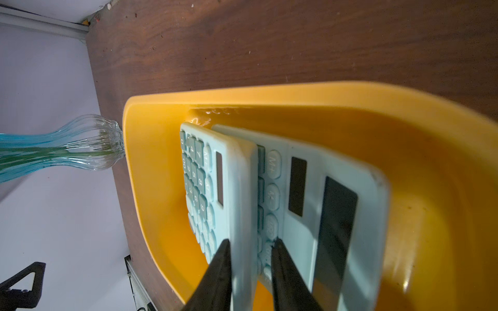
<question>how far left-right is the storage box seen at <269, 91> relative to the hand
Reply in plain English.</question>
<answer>That's 0.005 m right.</answer>
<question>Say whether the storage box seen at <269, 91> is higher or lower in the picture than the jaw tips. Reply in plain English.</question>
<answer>The storage box seen at <269, 91> is higher in the picture.</answer>
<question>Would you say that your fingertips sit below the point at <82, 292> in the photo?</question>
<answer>No.</answer>
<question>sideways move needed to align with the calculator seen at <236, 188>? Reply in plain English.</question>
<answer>Around 0.006 m left.</answer>
